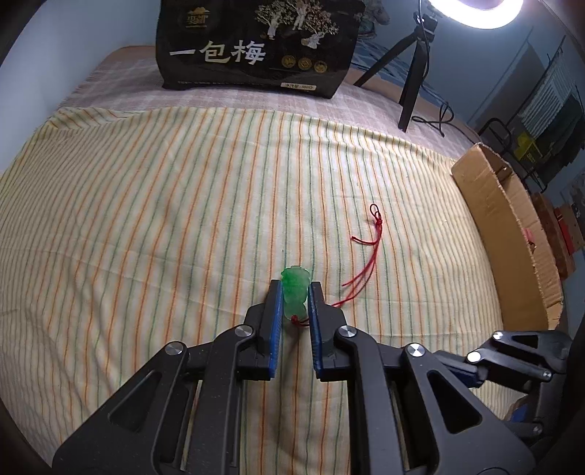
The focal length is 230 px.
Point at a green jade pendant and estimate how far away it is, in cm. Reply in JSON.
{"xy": [294, 292], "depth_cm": 11.5}
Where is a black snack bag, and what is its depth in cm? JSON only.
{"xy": [256, 44], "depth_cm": 19.0}
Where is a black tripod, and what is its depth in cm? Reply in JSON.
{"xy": [413, 69], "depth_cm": 23.6}
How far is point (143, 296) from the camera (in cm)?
10.4
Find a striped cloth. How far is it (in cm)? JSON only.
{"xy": [146, 219], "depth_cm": 12.5}
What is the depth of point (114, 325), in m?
0.090
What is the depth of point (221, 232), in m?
0.137
